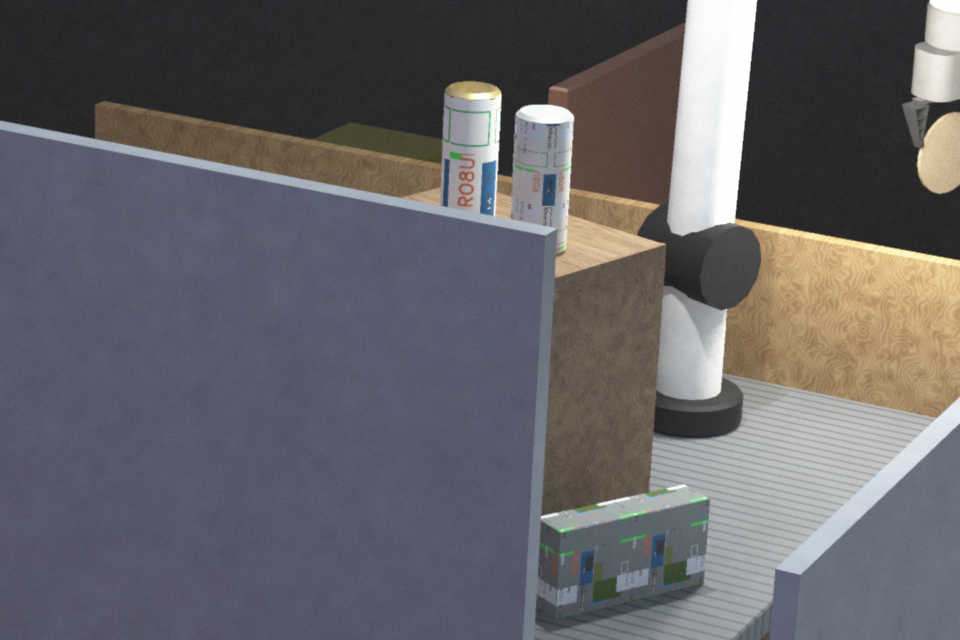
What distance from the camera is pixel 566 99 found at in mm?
4622

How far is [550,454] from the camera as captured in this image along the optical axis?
9.264 feet

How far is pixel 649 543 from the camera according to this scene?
2790 millimetres

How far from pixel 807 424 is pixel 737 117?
1.169 ft

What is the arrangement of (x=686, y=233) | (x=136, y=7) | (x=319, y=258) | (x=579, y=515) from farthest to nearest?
(x=136, y=7)
(x=686, y=233)
(x=579, y=515)
(x=319, y=258)

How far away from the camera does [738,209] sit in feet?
18.557

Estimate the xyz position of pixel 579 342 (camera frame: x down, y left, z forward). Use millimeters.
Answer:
(21, -92, 2813)

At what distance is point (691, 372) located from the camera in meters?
3.199

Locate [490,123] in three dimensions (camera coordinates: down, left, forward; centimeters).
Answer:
(-18.4, -1.0, 285.4)

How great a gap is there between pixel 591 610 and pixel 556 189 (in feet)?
1.268

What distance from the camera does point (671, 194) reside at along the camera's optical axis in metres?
3.165

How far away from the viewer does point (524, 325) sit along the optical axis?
2.188 m

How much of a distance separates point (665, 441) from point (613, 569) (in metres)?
0.432

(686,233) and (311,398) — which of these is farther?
(686,233)

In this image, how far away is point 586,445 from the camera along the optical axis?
2.861m

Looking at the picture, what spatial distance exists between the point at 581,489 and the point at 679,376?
14.29 inches

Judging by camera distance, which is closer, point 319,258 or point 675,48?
point 319,258
